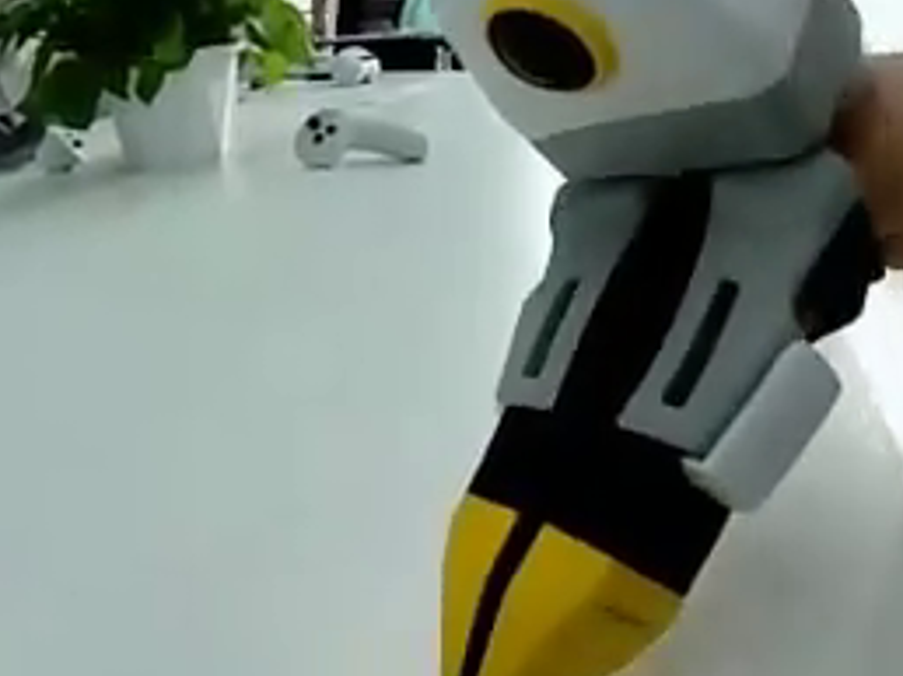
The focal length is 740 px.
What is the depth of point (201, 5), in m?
0.619
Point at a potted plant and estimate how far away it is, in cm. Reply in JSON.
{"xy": [138, 19], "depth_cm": 61.1}
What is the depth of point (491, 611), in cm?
14.4
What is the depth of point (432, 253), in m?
0.432
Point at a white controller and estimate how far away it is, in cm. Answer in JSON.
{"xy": [334, 134], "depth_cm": 66.2}
